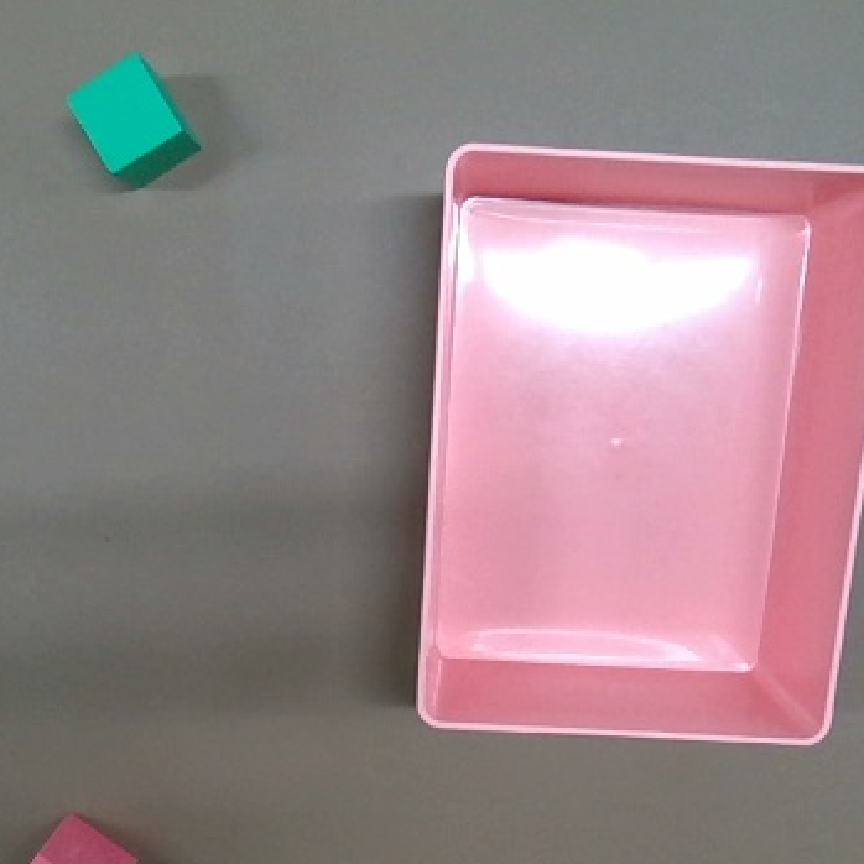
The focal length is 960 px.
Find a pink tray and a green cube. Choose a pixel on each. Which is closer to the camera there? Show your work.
Pink tray: at (657, 372), depth ≈ 61.2 cm
Green cube: at (129, 117), depth ≈ 53.9 cm
Compare the depths: 53.9 < 61.2
Closer to the camera: green cube
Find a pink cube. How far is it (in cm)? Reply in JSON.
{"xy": [80, 860], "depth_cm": 62.7}
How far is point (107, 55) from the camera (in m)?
0.579
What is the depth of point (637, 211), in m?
0.592
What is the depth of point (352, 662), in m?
0.652
